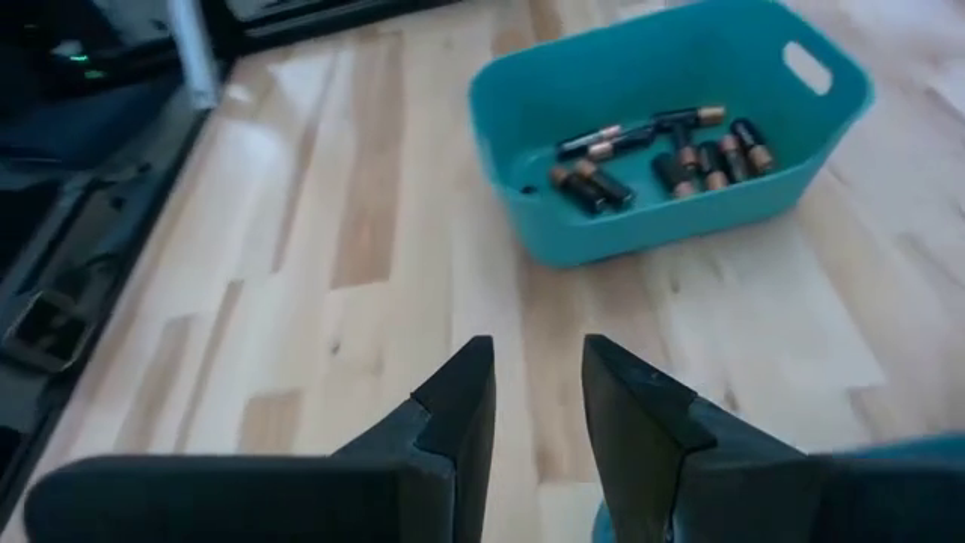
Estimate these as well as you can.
From the fingertips, the nearer of the coppery-ended battery at (570, 183) and the teal tray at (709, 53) is the coppery-ended battery.
